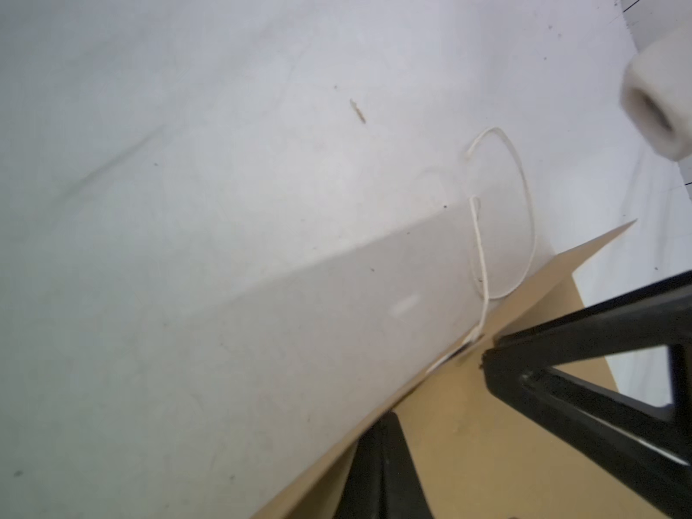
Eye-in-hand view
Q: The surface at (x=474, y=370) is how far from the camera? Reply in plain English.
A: In camera coordinates, the surface at (x=474, y=370) has a depth of 0.127 m.
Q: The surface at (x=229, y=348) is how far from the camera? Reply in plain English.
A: In camera coordinates, the surface at (x=229, y=348) has a depth of 0.090 m.
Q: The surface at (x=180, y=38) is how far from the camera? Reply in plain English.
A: In camera coordinates, the surface at (x=180, y=38) has a depth of 0.099 m.
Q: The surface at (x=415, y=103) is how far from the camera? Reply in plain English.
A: In camera coordinates, the surface at (x=415, y=103) has a depth of 0.138 m.
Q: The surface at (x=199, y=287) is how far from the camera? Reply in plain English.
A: In camera coordinates, the surface at (x=199, y=287) has a depth of 0.089 m.
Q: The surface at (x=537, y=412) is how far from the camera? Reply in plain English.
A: In camera coordinates, the surface at (x=537, y=412) has a depth of 0.100 m.
